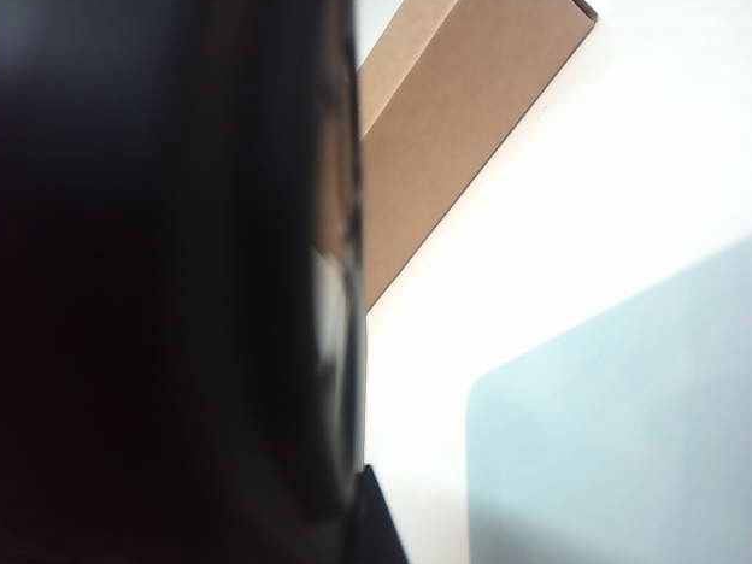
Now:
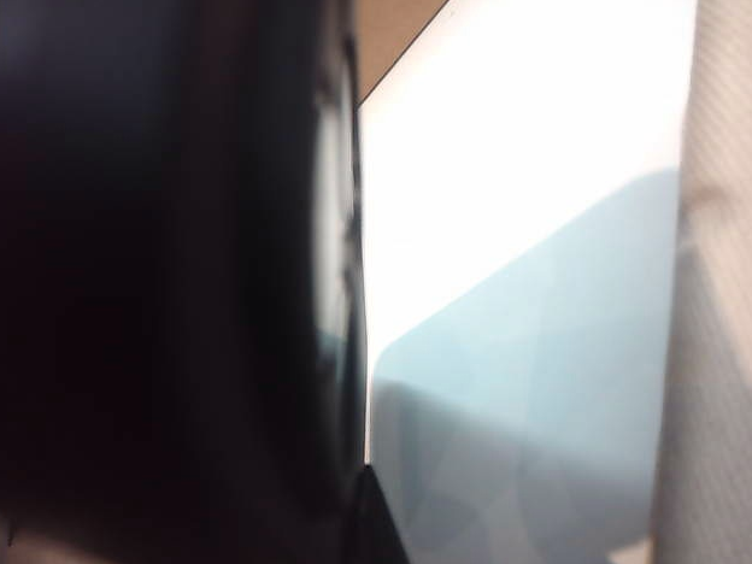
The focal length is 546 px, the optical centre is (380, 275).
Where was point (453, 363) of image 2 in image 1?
[591, 458]
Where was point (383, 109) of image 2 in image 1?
[482, 198]
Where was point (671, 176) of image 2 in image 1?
out of view
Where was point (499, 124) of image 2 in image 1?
[609, 212]
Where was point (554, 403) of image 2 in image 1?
[713, 504]
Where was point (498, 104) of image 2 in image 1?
[605, 192]
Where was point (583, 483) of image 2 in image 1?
out of view
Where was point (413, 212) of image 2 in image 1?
[527, 300]
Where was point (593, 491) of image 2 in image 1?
out of view
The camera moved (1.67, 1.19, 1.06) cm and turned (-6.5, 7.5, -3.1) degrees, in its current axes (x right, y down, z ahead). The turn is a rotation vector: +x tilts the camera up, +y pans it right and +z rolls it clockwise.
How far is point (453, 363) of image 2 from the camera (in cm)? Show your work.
Match in image 1: (591, 458)
Lens distortion: small
Without the rotation = (591, 458) rotated by (6.5, -7.5, 3.1) degrees = (500, 394)
Parallax in x = 500 − 453 = 47 px
Pixels from centre = 500 − 380 = 120 px
Depth = (focal length × move right − pixels from centre × move ahead) ÷ parallax = (546 × 1.67 − 120 × 1.06) ÷ 47 = (911.82 − 127.2) ÷ 47 = 784.62 ÷ 47 = 16.7 cm
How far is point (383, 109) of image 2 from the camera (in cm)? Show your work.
Match in image 1: (482, 198)
Lens distortion: small
Without the rotation = (482, 198) rotated by (6.5, -7.5, 3.1) degrees = (416, 139)
Parallax in x = 416 − 383 = 33 px
Pixels from centre = 416 − 380 = 36 px
Depth = (focal length × move right − pixels from centre × move ahead) ÷ parallax = (546 × 1.67 − 36 × 1.06) ÷ 33 = (911.82 − 38.16) ÷ 33 = 873.66 ÷ 33 = 26.5 cm
